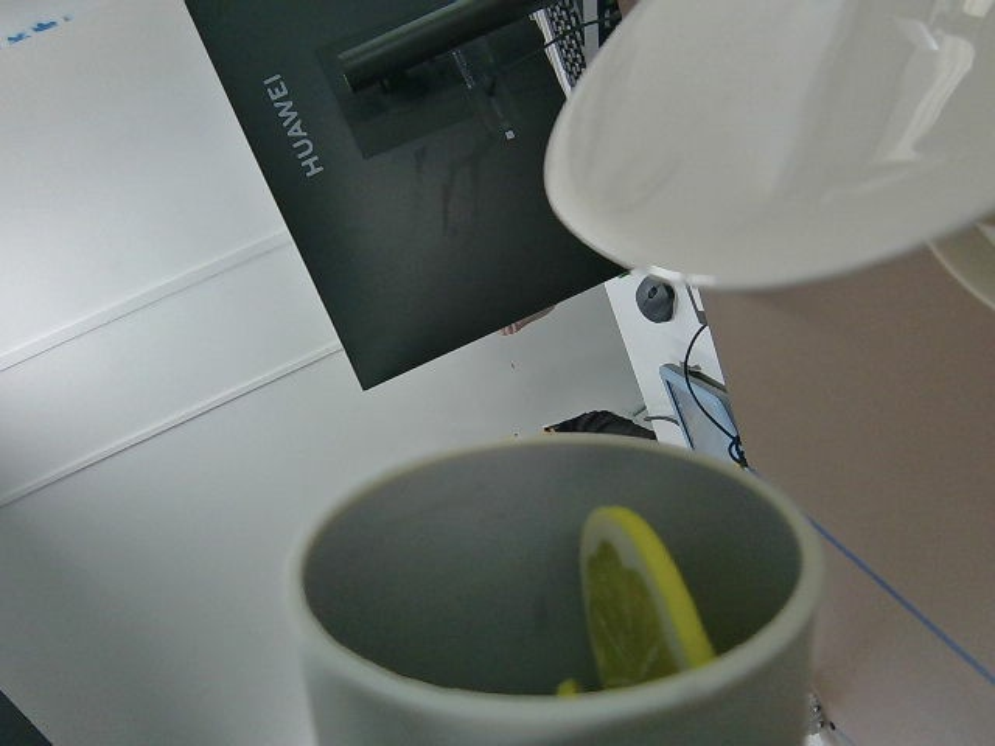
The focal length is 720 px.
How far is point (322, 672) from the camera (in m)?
0.099
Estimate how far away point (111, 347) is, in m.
2.458
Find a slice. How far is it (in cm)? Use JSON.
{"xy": [647, 636], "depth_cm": 12.7}
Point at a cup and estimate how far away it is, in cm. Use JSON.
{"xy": [437, 605], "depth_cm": 14.7}
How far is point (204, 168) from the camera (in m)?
2.363
